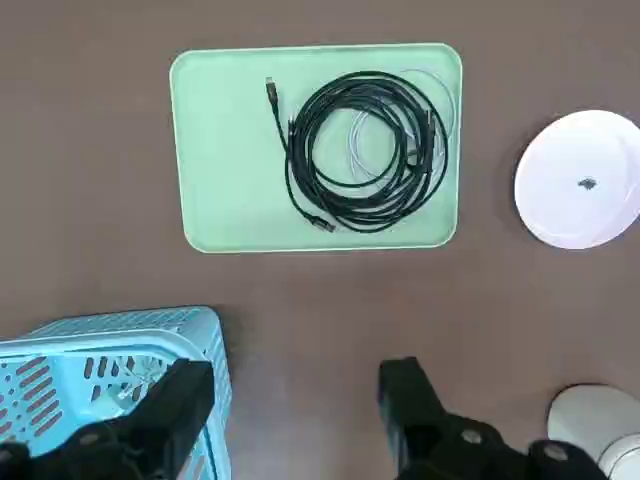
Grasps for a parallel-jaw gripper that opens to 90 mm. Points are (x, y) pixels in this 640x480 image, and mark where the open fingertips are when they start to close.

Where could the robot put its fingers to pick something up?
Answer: [[266, 112], [288, 107]]

